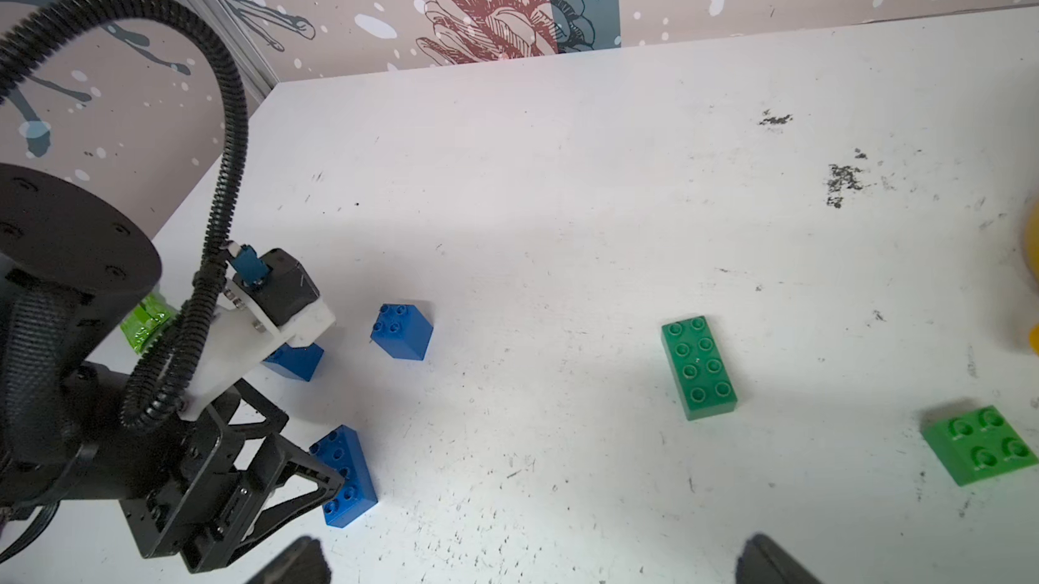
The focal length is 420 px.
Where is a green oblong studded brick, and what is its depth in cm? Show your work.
Position in the image: (699, 370)
Opposite edges: (682, 320), (714, 414)
Apparent size = √((714 − 682)² + (414 − 320)²) = 99 px
True size ≈ 6.6 cm
Distance from the camera = focal length × true size ÷ apparent size = 420 × 6.6 ÷ 99 = 28.0 cm
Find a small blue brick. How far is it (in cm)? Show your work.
Position in the image: (403, 330)
Opposite edges: (375, 322), (429, 340)
Apparent size = √((429 − 375)² + (340 − 322)²) = 57 px
True size ≈ 4.8 cm
Distance from the camera = focal length × true size ÷ apparent size = 420 × 4.8 ÷ 57 = 35.4 cm
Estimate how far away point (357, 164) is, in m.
0.554
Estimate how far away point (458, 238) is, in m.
0.439
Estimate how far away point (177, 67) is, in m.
0.651
